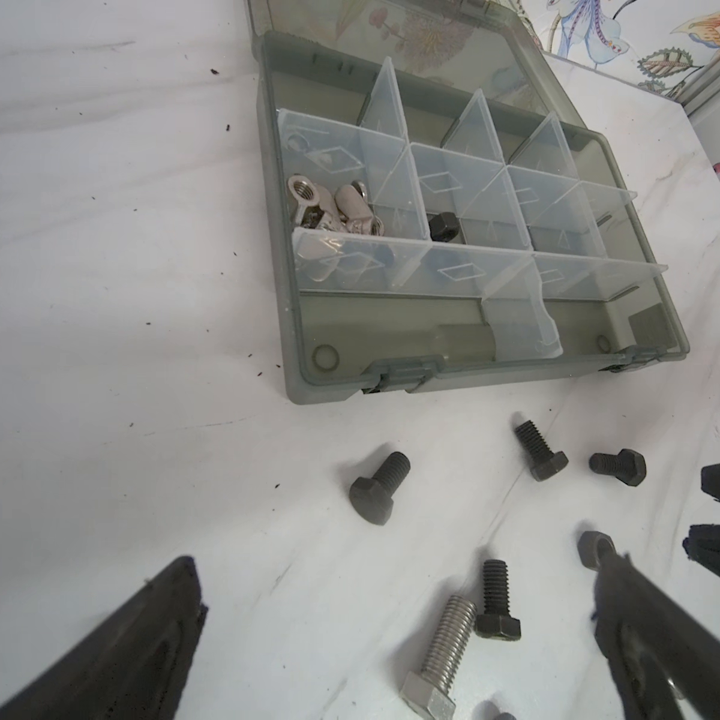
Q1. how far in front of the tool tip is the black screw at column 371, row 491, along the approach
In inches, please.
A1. 3.3 inches

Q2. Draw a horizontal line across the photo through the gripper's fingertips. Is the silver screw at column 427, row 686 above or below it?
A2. below

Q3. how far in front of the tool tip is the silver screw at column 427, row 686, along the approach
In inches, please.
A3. 1.4 inches

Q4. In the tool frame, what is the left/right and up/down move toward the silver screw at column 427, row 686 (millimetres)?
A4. right: 13 millimetres / down: 116 millimetres

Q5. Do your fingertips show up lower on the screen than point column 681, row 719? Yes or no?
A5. no

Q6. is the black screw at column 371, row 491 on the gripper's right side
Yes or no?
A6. no

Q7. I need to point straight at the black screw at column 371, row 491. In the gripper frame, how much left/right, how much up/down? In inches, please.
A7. left: 0.5 inches / down: 2.3 inches

